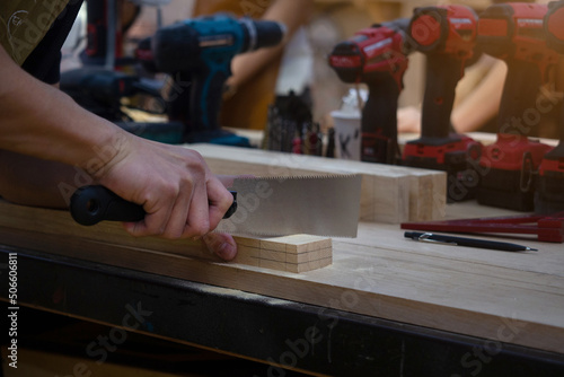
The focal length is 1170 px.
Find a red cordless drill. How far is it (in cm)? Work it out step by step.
Location: (439, 94)
Edges: (441, 6), (450, 200)
Span in the image = √((450 - 441)² + (200 - 6)²) = 194 px
Physical span ≈ 24.1 cm
Distance = focal length · physical span / span in the image = 1170 · 24.1 / 194 = 145.3 cm
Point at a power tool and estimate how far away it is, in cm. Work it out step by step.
Location: (516, 104)
Edges: (509, 208), (520, 5)
Span in the image = √((520 - 509)² + (208 - 5)²) = 203 px
Physical span ≈ 24.2 cm
Distance = focal length · physical span / span in the image = 1170 · 24.2 / 203 = 139.5 cm
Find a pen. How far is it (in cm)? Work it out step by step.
Location: (467, 242)
Edges: (404, 234), (536, 251)
Span in the image = √((536 - 404)² + (251 - 234)²) = 133 px
Physical span ≈ 13.6 cm
Distance = focal length · physical span / span in the image = 1170 · 13.6 / 133 = 119.6 cm
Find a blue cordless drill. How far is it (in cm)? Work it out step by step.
Location: (205, 67)
Edges: (184, 140), (230, 17)
Span in the image = √((230 - 184)² + (140 - 17)²) = 131 px
Physical span ≈ 20.7 cm
Distance = focal length · physical span / span in the image = 1170 · 20.7 / 131 = 184.9 cm
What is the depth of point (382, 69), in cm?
150.1
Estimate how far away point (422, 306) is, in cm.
100.3
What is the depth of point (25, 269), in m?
1.207
